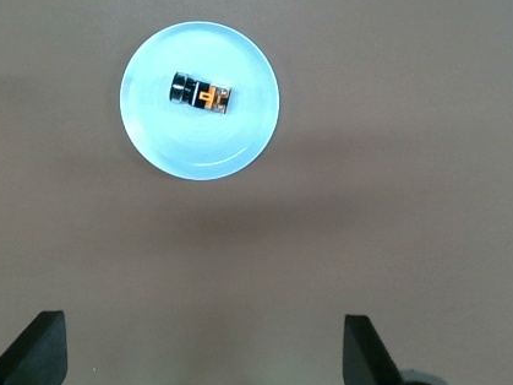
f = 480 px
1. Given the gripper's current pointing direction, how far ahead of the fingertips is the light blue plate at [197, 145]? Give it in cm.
42.0
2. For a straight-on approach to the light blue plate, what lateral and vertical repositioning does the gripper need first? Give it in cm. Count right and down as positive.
[-3.7, -2.2]
